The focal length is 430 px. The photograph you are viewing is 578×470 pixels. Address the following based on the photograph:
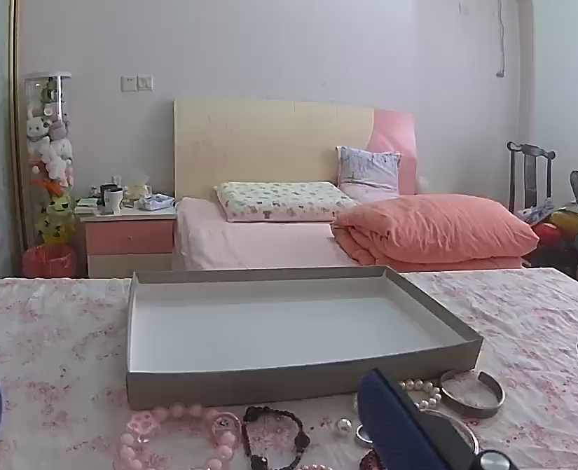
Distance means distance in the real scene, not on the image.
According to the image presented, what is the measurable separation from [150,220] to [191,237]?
0.364 m

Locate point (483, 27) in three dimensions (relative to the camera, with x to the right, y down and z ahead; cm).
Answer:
(154.7, -151.3, 272.7)

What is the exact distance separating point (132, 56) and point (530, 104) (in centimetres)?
286.7

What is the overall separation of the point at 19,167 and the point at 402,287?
2245 mm

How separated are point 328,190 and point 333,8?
1122mm

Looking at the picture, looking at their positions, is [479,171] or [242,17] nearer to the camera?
[242,17]

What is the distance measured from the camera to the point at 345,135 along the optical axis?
2.501m

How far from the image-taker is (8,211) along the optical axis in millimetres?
1867

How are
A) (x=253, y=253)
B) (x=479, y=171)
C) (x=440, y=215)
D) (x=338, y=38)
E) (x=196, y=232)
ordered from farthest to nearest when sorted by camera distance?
(x=479, y=171) → (x=338, y=38) → (x=196, y=232) → (x=253, y=253) → (x=440, y=215)

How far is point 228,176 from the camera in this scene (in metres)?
2.334

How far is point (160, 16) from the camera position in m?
2.076

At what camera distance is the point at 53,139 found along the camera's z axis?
6.181 feet

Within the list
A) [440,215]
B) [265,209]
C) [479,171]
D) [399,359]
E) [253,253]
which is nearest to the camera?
[399,359]

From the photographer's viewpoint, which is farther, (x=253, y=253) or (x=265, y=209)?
(x=265, y=209)

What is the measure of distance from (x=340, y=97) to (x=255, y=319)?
2285 mm

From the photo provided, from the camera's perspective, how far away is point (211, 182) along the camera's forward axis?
2312mm

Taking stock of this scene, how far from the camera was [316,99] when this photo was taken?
8.108 ft

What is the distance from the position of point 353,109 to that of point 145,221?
54.45 inches

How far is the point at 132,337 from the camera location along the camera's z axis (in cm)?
38.1

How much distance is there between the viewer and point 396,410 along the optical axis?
0.093 m

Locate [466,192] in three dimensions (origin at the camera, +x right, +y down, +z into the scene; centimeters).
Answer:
(133.7, -31.3, 299.9)

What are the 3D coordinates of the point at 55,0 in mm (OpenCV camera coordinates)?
(-1187, -1330, 1855)

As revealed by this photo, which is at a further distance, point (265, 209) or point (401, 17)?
point (401, 17)
